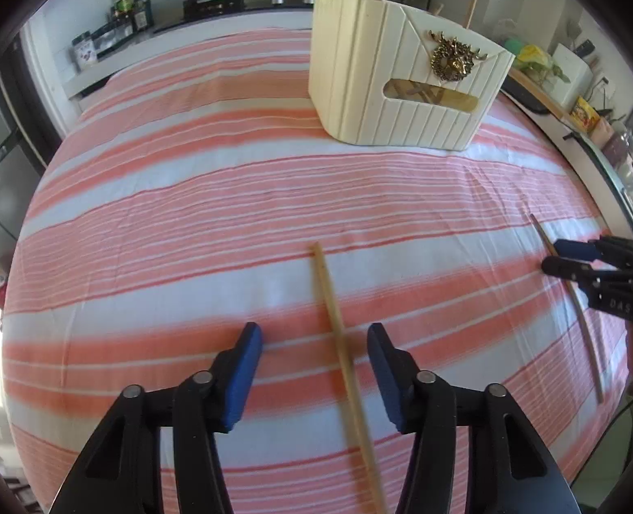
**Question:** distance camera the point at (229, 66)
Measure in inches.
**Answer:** 10.6 in

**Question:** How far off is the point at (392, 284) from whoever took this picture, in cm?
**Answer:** 14.0 cm

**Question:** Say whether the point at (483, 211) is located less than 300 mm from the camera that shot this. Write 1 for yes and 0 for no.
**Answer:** 1

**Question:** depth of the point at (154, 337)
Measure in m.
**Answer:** 0.113 m

